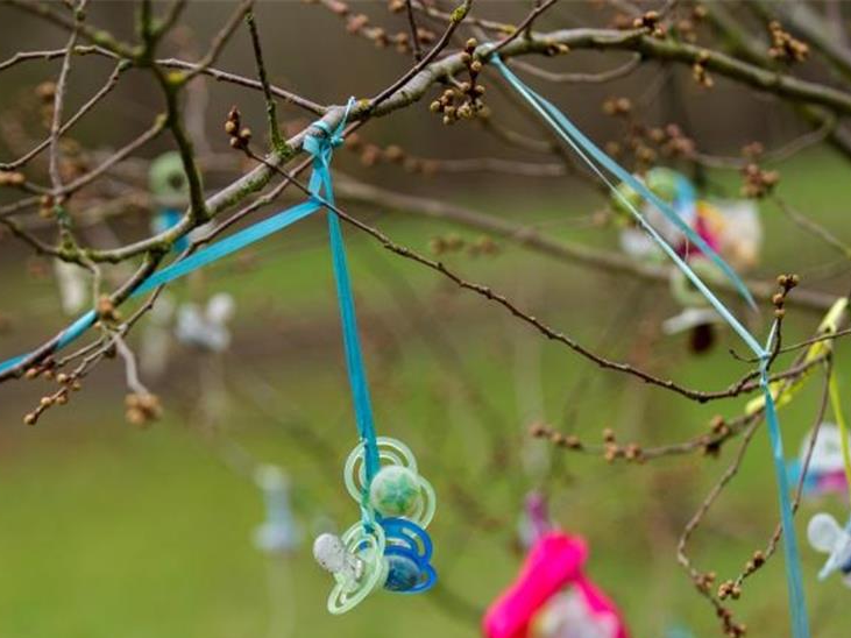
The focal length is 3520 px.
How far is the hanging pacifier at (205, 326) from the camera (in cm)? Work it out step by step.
Edge pixels: (175, 319), (232, 319)
Actual size ≈ 3.3 cm
Size in the image = 232 - 175 = 57 px
Distance from the camera = focal length · actual size / size in the image = 3520 · 3.3 / 57 = 203.8 cm
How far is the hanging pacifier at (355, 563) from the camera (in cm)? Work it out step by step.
Edge pixels: (325, 532), (345, 614)
Actual size ≈ 3.5 cm
Size in the image = √((345 - 325)² + (614 - 532)²) = 84 px
Distance from the camera = focal length · actual size / size in the image = 3520 · 3.5 / 84 = 146.7 cm
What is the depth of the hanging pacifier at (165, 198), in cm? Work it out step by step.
Edge pixels: (164, 153), (170, 229)
Actual size ≈ 4.0 cm
Size in the image = √((170 - 164)² + (229 - 153)²) = 76 px
Distance from the camera = focal length · actual size / size in the image = 3520 · 4.0 / 76 = 185.3 cm
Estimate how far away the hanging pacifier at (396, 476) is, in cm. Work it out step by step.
Edge pixels: (345, 486), (432, 486)
Actual size ≈ 3.7 cm
Size in the image = 432 - 345 = 87 px
Distance from the camera = focal length · actual size / size in the image = 3520 · 3.7 / 87 = 149.7 cm
